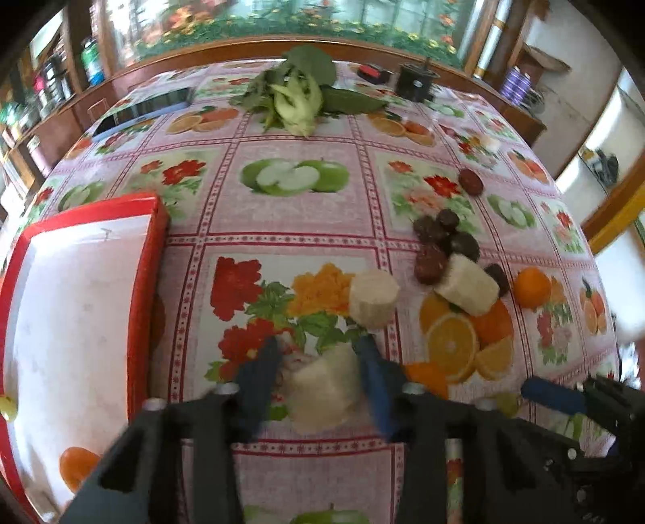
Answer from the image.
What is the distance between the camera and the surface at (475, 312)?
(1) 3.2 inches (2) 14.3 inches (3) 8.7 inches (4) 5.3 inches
(4)
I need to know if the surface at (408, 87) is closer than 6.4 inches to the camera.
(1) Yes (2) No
(2)
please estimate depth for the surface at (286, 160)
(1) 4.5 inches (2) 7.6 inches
(2)
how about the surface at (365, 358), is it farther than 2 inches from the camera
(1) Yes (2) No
(1)
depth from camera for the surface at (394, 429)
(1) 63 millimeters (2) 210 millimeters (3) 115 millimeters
(1)
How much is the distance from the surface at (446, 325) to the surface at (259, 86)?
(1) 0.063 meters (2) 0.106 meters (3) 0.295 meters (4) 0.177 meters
(3)
